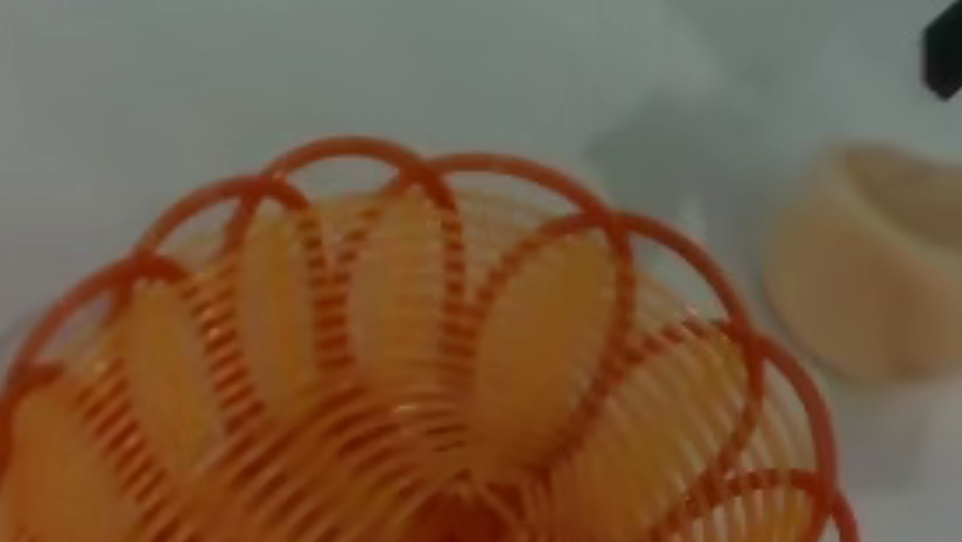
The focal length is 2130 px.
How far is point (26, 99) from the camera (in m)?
0.413
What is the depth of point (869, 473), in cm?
45.4
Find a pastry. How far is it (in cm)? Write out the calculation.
Pixel: (900, 260)
Endpoints: (864, 389), (930, 157)
Apparent size = √((930 - 864)² + (389 - 157)²) = 241 px
Actual size ≈ 5.3 cm
Distance from the camera = focal length · actual size / apparent size = 2130 · 5.3 / 241 = 46.8 cm
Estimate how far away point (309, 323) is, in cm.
37.0
